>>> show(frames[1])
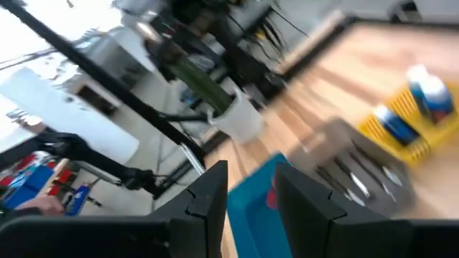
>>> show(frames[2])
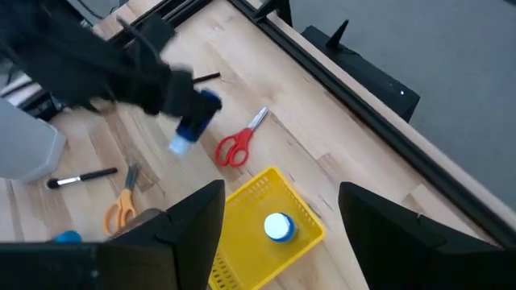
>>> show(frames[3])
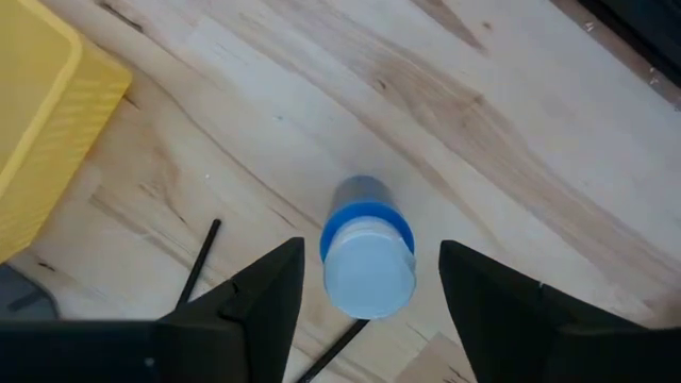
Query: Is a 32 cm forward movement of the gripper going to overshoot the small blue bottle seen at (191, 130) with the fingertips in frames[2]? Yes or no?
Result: yes
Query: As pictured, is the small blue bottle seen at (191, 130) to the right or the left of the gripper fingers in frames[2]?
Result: left
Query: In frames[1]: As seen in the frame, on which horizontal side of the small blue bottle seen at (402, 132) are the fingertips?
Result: left
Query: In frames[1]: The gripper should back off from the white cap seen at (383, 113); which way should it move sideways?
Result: left
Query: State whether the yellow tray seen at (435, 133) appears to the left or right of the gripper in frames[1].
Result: right
